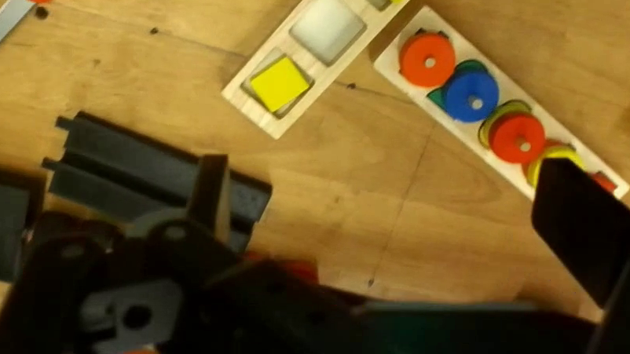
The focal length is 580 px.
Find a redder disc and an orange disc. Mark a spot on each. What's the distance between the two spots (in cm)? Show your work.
Redder disc: pixel (517, 136), depth ≈ 39.6 cm
Orange disc: pixel (428, 60), depth ≈ 38.2 cm
Offset across the image ≈ 8.3 cm
Depth offset = 39.6 − 38.2 = 1.4 cm
Distance = √(offset across the image² + depth offset²) = √(8.3² + 1.4²) = 8.4 cm
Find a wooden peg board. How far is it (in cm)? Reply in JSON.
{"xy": [470, 133], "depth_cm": 41.1}
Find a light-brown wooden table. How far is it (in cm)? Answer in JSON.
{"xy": [337, 207], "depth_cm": 44.5}
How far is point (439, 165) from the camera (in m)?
0.432
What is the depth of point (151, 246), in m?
0.113
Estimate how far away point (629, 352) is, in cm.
7.5
